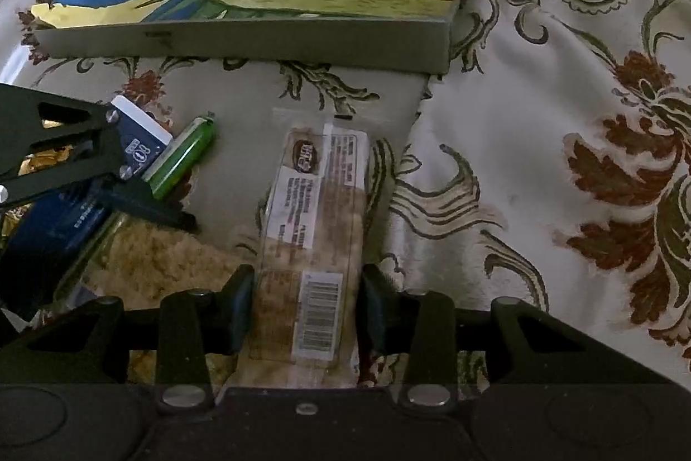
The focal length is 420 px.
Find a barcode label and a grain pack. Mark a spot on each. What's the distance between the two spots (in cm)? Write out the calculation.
Barcode label: at (318, 317), depth ~ 12.1 cm
Grain pack: at (169, 265), depth ~ 18.0 cm
Gap in the image plane ~ 6.7 cm
Depth gap = 18.0 - 12.1 = 5.9 cm
Total distance = sqrt(gap in the image plane**2 + depth gap**2) = sqrt(6.7**2 + 5.9**2) = 8.9 cm
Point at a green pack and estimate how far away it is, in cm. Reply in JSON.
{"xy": [186, 158], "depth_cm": 22.7}
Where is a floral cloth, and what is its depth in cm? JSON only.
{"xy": [610, 153], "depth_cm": 15.8}
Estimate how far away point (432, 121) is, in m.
0.192
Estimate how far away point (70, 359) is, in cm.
6.0
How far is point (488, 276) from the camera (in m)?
0.141
